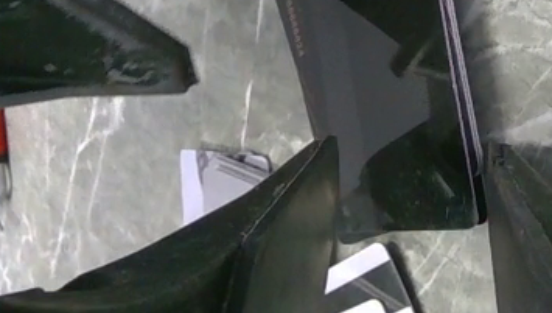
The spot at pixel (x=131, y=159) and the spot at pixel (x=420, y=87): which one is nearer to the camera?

The spot at pixel (x=420, y=87)

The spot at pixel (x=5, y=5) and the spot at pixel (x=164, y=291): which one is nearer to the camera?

The spot at pixel (x=164, y=291)

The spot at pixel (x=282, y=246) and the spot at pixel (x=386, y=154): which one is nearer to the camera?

The spot at pixel (x=282, y=246)

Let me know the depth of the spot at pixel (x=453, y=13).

Approx. 14.8 cm

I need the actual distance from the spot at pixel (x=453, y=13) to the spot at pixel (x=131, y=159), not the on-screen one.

Approx. 21.8 cm

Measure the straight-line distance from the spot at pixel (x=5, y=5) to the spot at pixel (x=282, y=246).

Approx. 9.5 cm

